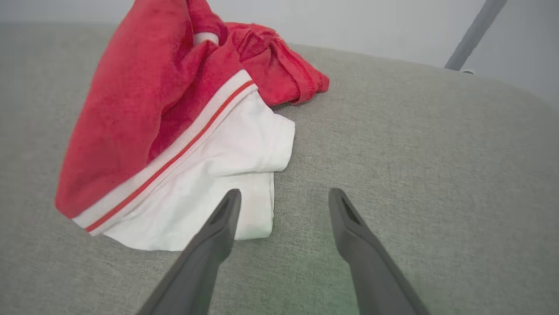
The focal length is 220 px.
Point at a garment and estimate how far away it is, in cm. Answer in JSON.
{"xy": [181, 138], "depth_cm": 16.4}
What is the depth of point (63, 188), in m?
0.122
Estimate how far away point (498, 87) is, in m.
0.278
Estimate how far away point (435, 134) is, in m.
0.209
